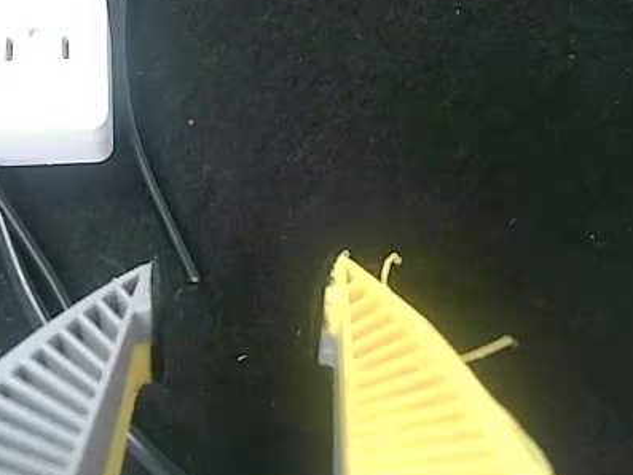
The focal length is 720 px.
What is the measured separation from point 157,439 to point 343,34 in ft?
0.375

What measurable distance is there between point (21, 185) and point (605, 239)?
0.470ft

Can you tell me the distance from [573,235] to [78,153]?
4.77 inches

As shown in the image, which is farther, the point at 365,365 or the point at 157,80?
the point at 157,80

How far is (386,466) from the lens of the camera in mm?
89

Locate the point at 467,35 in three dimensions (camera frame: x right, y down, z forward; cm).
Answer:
(4.2, -5.6, 20.3)

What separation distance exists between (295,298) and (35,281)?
0.059 meters

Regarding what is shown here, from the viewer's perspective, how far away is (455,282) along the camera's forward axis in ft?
0.587

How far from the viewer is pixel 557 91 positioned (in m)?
0.202

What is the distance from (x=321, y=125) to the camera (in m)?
0.186

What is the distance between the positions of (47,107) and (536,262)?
0.395 ft

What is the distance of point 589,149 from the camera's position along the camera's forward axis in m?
0.197

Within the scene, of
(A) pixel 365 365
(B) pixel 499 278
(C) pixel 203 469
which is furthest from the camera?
(B) pixel 499 278

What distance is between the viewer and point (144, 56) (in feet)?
0.602

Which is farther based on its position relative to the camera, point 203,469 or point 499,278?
point 499,278

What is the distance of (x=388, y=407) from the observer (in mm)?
99

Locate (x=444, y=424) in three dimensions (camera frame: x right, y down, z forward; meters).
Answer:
(0.016, 0.023, 0.095)

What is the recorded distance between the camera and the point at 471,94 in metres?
0.197

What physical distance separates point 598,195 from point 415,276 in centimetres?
5.4

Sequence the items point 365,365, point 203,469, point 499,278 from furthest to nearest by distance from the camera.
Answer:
point 499,278 → point 203,469 → point 365,365

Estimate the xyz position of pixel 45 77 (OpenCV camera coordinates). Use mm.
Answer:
(-58, -34, 150)

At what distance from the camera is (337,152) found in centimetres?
18.5
